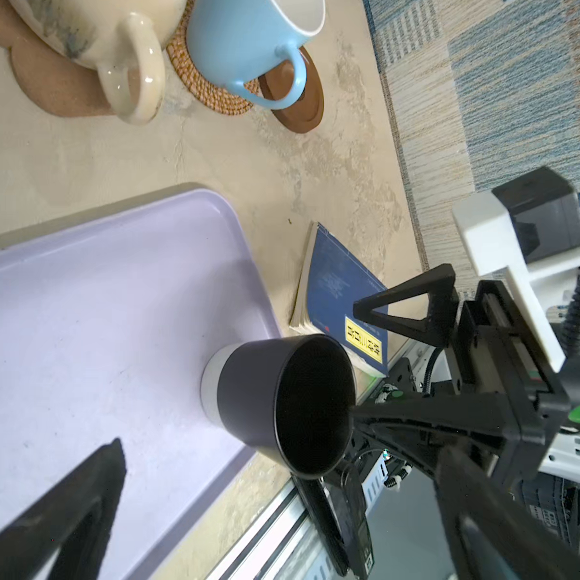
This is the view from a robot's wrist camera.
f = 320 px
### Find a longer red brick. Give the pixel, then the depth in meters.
can't see any longer red brick

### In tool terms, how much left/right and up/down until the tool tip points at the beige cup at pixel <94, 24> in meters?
0.097 left, 0.125 up

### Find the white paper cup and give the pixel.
white paper cup not found

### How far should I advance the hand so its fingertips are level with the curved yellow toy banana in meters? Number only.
not in the image

